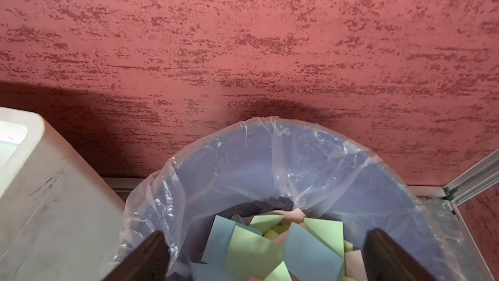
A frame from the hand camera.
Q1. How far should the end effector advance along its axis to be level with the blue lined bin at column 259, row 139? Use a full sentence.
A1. In the pointing direction, the distance still to close between the jaws and the blue lined bin at column 259, row 139 is 148 millimeters.

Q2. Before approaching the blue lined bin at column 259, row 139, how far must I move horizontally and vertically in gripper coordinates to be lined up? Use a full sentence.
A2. Move the gripper 7 millimeters to the left and 46 millimeters down.

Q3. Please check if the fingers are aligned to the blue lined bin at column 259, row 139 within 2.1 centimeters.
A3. No

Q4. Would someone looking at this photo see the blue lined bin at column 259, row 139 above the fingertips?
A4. Yes.

